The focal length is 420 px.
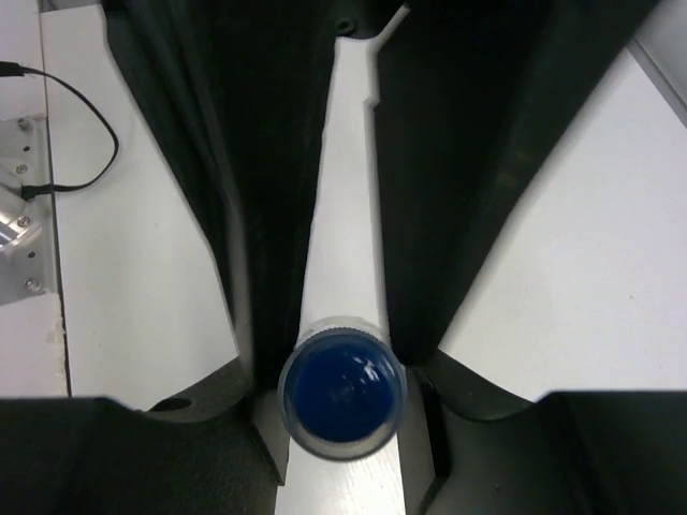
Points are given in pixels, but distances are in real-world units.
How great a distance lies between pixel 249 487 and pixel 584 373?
1.264 ft

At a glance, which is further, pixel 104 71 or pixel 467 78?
pixel 104 71

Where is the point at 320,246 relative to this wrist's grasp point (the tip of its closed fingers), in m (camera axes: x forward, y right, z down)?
(0.259, -0.025, -0.037)

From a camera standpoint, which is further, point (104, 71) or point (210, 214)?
point (104, 71)

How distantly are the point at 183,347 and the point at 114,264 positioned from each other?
0.345 feet

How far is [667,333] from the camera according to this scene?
39.5 cm

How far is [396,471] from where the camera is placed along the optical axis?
0.336 meters

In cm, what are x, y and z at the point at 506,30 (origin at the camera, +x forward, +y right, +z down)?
(5.7, 2.2, -3.2)

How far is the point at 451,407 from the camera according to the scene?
0.069 metres

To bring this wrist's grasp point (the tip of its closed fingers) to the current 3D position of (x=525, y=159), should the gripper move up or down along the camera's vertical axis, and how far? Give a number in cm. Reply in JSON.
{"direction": "up", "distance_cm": 3.8}

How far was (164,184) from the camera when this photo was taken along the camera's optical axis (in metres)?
0.423

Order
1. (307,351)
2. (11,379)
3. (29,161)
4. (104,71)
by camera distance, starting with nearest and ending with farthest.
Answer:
1. (307,351)
2. (11,379)
3. (29,161)
4. (104,71)

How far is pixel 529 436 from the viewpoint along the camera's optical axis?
0.042 m

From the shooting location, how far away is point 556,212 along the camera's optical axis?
1.439 ft

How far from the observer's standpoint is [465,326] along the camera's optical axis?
15.21 inches

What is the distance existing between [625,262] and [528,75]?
44.7 cm

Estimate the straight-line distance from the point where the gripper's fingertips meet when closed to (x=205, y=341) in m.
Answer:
0.253

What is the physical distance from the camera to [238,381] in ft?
0.291

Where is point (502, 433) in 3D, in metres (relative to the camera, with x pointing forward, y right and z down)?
(0.044, 0.016, 0.018)

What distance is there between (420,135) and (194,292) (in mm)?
349

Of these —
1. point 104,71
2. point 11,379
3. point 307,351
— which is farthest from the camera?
point 104,71

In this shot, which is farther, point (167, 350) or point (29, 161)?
point (29, 161)

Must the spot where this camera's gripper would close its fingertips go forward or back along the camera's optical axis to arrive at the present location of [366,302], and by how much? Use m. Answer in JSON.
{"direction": "forward", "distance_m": 0.240}

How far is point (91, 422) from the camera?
0.111 feet

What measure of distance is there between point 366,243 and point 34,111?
0.379 metres

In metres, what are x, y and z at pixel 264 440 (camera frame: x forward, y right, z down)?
(0.083, -0.017, 0.036)

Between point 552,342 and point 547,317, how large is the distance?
0.079 ft
